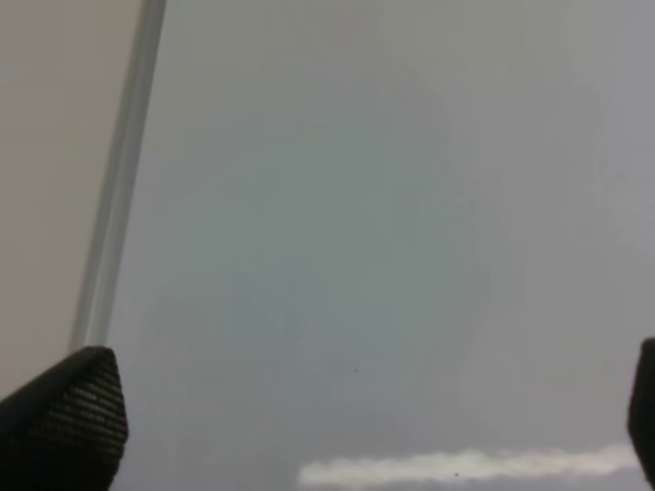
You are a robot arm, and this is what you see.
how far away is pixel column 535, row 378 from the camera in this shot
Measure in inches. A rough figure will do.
14 inches
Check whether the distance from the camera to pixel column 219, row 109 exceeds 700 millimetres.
No
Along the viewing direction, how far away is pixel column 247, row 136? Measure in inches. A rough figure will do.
18 inches
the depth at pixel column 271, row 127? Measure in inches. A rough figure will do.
18 inches
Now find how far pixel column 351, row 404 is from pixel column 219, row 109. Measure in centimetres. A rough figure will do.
25 centimetres
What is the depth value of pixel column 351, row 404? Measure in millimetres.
351 millimetres
